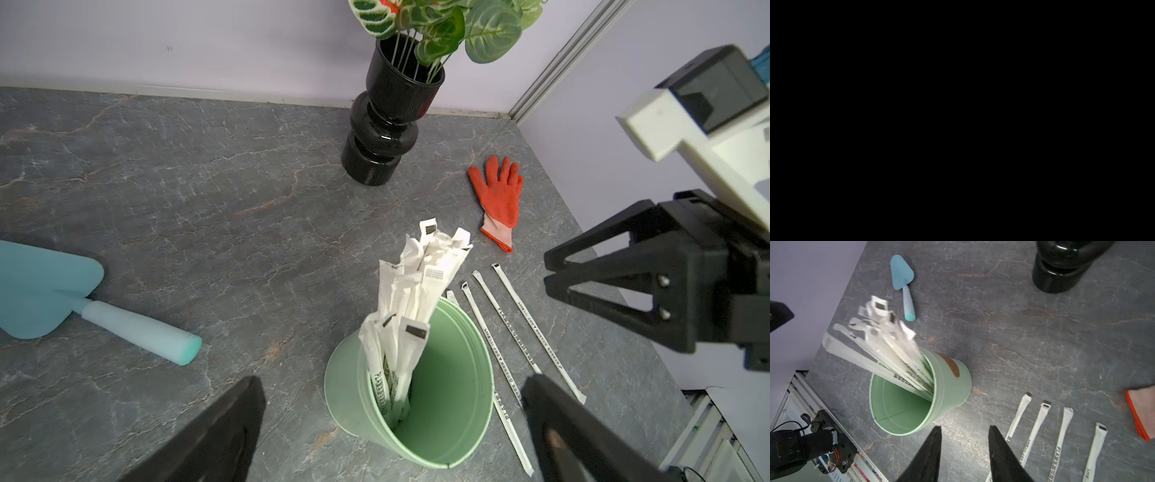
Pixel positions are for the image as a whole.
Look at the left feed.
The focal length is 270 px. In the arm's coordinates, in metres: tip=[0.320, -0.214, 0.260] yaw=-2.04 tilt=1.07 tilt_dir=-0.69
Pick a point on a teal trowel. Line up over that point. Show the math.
Teal trowel: pixel (83, 299)
Going straight down, the gripper lands at: (303, 410)
Error right in the picture ≈ -0.214 m
Error up in the picture ≈ 0.080 m
Picture right, in the arm's axes = (cos(yaw), sin(yaw)) = (cos(-2.04), sin(-2.04)) = (-0.452, -0.892)
Picture up, in the arm's axes = (-sin(yaw), cos(yaw)) = (0.892, -0.452)
Move = error right × picture right + error up × picture up = -0.214 × (-0.452, -0.892) + 0.080 × (0.892, -0.452) = (0.168, 0.155) m
Goal = tip + move = (0.320, -0.214) + (0.168, 0.155) = (0.488, -0.059) m
Length of the move = √(0.168² + 0.155²) = 0.229 m
Lined up already (within 0.02 m)? 0.229 ≥ 0.02, so no
